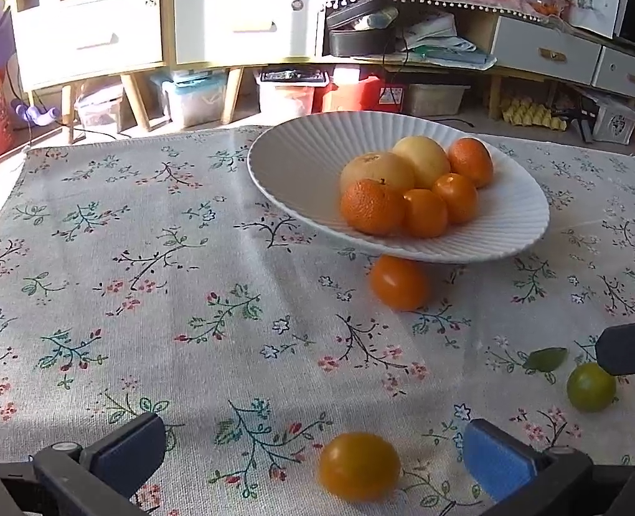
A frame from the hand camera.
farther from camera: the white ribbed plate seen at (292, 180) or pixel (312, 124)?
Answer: Pixel (312, 124).
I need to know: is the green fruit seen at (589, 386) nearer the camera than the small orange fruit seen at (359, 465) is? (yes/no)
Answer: No.
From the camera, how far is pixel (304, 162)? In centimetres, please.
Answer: Roughly 34.4 centimetres.
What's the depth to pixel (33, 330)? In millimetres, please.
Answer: Roughly 218 millimetres.
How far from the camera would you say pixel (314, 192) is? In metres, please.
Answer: Roughly 0.322 metres.
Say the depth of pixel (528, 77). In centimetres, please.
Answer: Roughly 133.1 centimetres.
